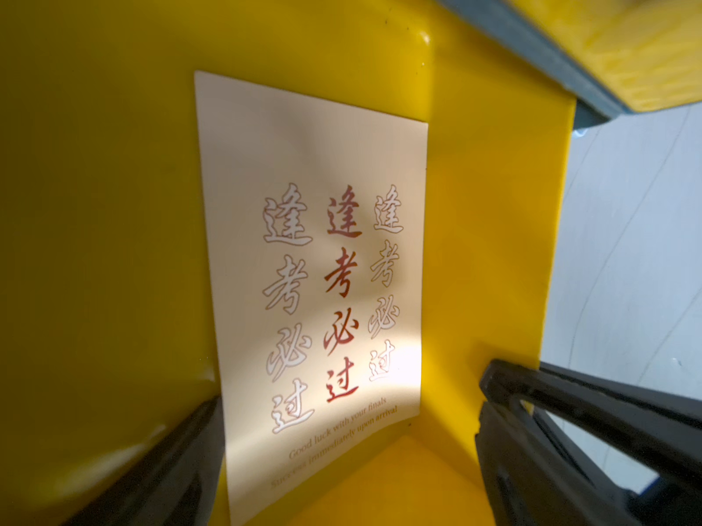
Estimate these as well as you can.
estimated depth of pixel x=182, y=382: 8.9 centimetres
estimated depth of pixel x=343, y=333: 11.4 centimetres
viewer distance to pixel x=468, y=479: 12.9 centimetres
